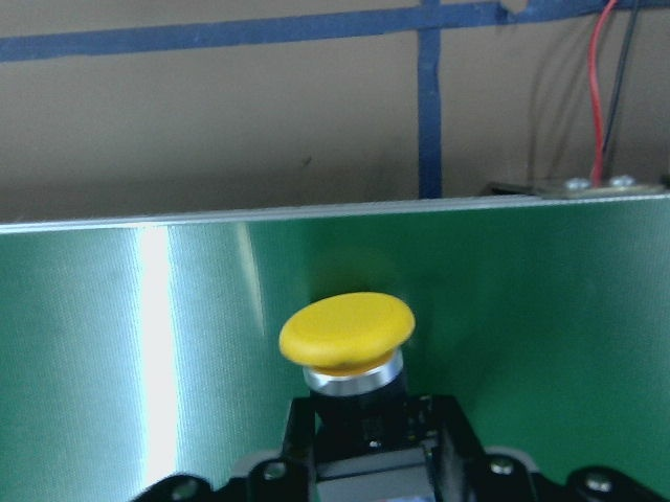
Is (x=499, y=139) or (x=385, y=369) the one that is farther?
(x=499, y=139)

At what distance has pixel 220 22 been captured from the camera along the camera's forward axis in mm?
212

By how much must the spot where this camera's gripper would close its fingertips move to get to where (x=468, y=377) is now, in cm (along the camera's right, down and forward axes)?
(3.3, -1.5, 0.6)

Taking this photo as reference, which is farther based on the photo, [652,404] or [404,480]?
[652,404]

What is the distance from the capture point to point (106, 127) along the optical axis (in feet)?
0.726

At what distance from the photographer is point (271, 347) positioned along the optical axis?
166 millimetres

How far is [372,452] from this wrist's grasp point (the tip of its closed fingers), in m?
0.025

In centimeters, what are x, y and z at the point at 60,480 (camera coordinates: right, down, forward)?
(-10.1, 8.4, 17.7)

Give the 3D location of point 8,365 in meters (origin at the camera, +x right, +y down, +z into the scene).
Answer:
(-0.115, 0.040, 0.170)

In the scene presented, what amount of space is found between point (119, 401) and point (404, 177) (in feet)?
0.482

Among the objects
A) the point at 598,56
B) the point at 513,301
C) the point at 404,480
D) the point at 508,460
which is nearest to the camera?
the point at 508,460

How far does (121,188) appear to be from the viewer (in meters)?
0.226

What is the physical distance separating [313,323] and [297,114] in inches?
4.35

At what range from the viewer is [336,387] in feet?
0.452

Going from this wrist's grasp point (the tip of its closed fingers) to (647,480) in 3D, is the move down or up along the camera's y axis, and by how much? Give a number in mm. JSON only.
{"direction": "down", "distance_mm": 24}

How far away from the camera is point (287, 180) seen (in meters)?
0.224

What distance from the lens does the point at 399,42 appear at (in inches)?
8.32

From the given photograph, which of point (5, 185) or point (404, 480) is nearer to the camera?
point (404, 480)

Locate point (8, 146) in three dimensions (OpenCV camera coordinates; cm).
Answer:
(-15.2, -4.8, 22.4)

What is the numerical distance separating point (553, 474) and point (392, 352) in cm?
8.3

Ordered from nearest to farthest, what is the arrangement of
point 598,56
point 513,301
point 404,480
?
point 404,480, point 513,301, point 598,56

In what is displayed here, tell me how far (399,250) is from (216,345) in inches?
2.76

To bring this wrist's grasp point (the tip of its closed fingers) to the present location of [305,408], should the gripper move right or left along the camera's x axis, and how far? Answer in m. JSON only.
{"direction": "left", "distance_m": 0.021}

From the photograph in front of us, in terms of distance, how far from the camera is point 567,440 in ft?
0.557

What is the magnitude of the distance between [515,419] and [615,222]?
0.244 feet

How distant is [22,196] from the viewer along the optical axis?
228 mm

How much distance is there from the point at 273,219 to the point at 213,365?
0.056 m
